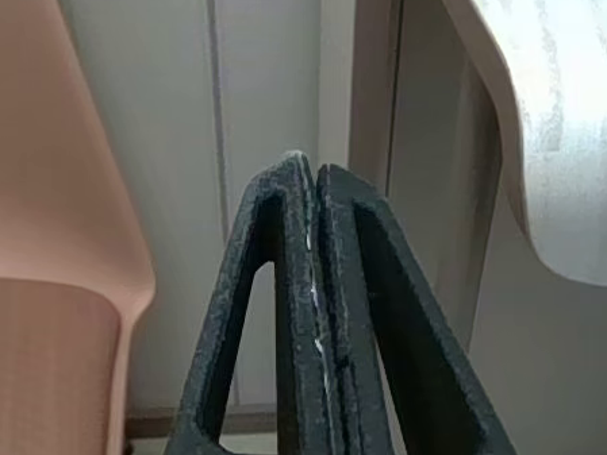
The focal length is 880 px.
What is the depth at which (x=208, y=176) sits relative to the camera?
2.331 ft

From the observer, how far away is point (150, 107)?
664 mm

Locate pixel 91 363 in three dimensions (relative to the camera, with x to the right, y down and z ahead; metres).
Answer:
(-0.138, 0.088, 0.559)

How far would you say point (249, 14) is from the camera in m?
0.62

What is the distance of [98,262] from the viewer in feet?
1.94

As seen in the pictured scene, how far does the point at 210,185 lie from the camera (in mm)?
716

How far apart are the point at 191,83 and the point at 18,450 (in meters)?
0.29

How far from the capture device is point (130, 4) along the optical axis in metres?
0.61

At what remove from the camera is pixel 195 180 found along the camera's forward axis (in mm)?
712

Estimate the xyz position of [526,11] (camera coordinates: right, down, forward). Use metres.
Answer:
(0.069, -0.068, 0.281)

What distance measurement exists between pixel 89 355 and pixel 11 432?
0.07m

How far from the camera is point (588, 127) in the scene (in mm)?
235

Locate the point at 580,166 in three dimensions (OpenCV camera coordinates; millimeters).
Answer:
(71, -16, 233)

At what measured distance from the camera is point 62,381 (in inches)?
21.31
